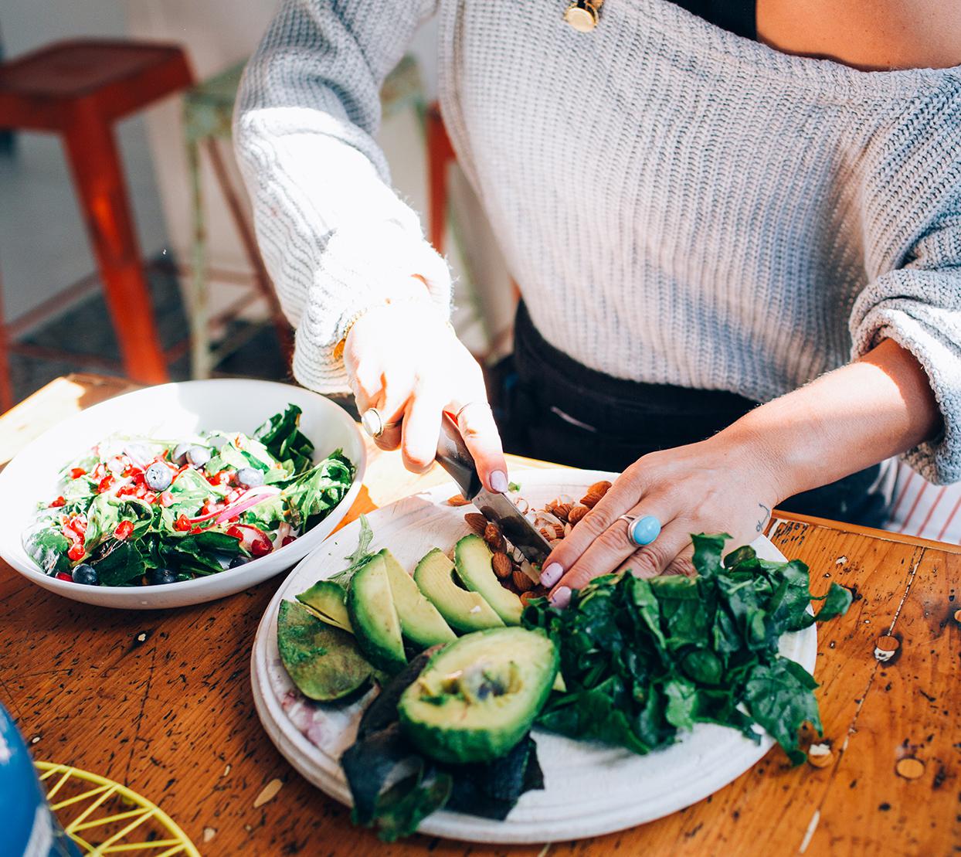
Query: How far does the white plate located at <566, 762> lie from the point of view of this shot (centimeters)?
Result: around 73.3 cm
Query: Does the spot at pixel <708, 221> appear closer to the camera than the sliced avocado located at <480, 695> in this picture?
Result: no
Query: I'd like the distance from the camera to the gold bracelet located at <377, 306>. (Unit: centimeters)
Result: around 93.1 cm
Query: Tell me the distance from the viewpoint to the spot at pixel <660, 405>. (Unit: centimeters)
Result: around 108.4 cm
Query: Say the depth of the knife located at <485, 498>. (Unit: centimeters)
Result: around 87.2 cm
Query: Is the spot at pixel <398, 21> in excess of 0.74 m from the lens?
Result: yes
